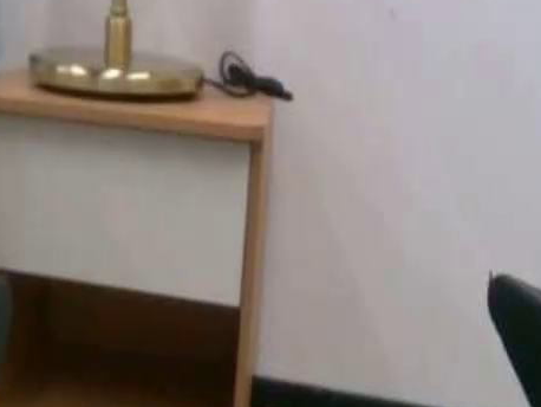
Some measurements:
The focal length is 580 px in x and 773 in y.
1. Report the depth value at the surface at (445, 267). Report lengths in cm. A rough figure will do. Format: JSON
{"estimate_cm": 101}
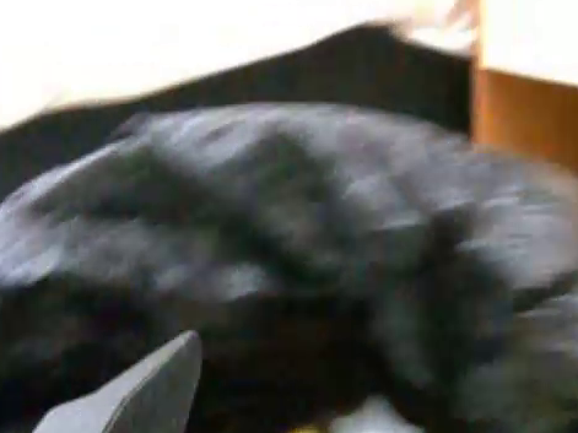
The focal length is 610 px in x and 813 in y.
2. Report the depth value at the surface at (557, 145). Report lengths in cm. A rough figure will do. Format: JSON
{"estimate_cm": 80}
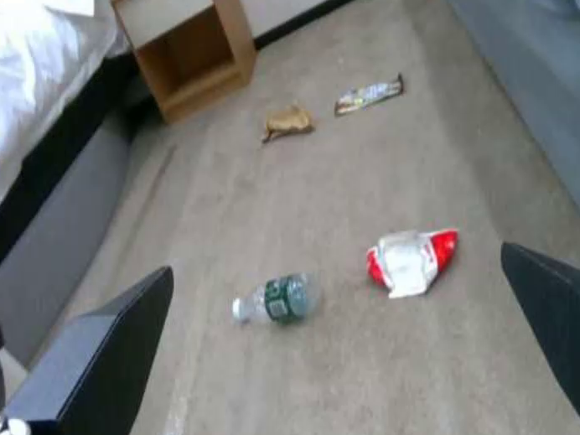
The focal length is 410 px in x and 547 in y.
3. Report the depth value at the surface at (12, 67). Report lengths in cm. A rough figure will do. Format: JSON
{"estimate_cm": 116}
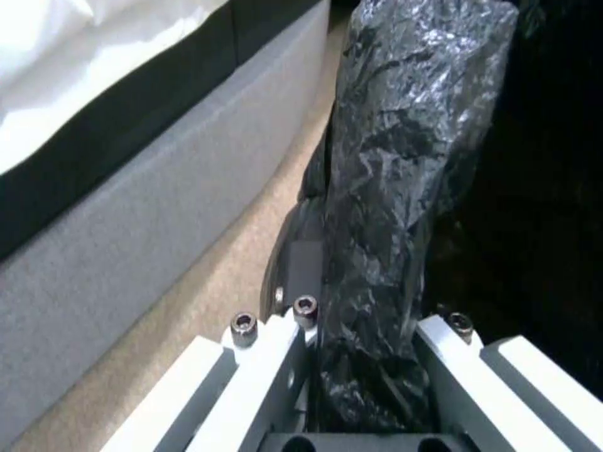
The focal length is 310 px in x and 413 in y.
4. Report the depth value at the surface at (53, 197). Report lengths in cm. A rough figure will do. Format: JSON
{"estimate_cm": 29}
